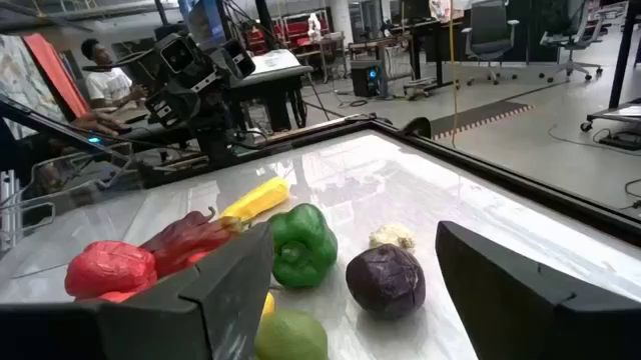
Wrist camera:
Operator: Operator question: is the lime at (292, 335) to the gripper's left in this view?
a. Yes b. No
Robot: a
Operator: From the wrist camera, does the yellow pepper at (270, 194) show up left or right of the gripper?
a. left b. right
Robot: a
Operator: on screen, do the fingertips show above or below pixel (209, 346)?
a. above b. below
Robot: a
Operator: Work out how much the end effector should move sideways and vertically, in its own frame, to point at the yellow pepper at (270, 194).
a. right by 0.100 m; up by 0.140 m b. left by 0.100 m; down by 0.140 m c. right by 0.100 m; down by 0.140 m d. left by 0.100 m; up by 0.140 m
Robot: b
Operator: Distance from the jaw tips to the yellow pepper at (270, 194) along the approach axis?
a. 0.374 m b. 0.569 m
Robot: a
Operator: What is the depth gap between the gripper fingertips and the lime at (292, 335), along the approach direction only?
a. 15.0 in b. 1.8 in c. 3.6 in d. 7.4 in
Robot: c
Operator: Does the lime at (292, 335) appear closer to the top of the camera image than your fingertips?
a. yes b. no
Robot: b
